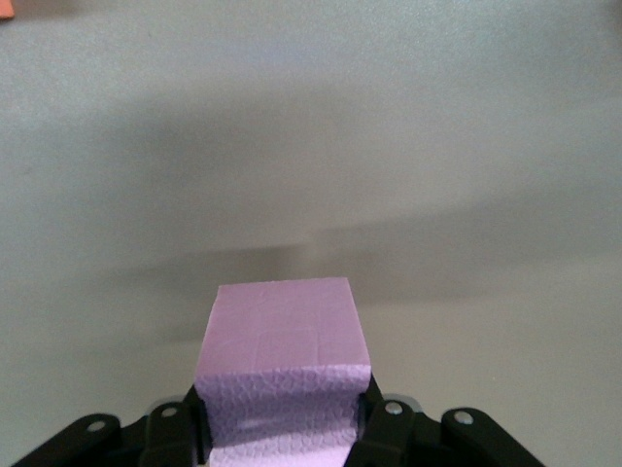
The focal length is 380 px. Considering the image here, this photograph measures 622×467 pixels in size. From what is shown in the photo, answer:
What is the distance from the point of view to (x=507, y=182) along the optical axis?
0.739 feet

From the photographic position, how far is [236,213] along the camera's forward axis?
0.234 metres

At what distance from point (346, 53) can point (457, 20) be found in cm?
5.8

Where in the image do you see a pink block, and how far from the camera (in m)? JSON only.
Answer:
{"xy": [283, 365], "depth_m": 0.118}

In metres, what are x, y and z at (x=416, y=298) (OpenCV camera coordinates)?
(0.072, 0.044, 0.261)

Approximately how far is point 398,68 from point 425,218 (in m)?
0.090

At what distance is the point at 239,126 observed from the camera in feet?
0.696

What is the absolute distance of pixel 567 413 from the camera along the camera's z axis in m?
0.310

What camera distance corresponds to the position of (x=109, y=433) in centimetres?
10.3

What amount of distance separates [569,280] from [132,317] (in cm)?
30.6

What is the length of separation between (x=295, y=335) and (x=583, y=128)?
20.2cm

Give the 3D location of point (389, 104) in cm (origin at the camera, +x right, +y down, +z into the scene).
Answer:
(4.2, -7.2, 20.6)

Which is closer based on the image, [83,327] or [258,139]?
[258,139]

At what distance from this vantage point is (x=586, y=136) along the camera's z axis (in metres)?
0.213

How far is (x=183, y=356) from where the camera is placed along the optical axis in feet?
0.935

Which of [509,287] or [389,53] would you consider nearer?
[389,53]

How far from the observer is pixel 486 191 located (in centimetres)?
22.7

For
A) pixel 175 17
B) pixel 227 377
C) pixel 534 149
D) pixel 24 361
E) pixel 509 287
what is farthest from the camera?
pixel 24 361
